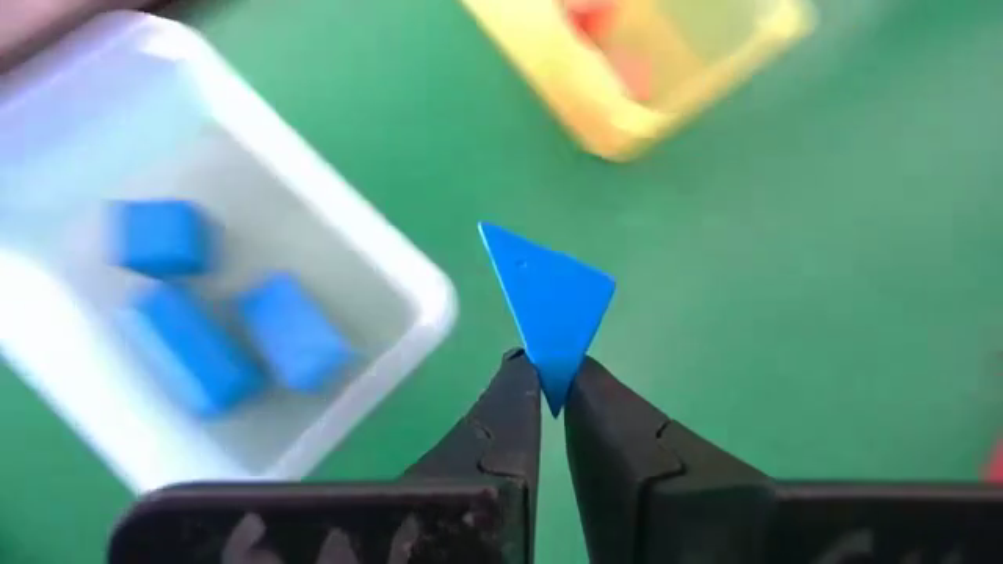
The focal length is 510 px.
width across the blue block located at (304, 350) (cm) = 3.2
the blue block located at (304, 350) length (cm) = 5.7
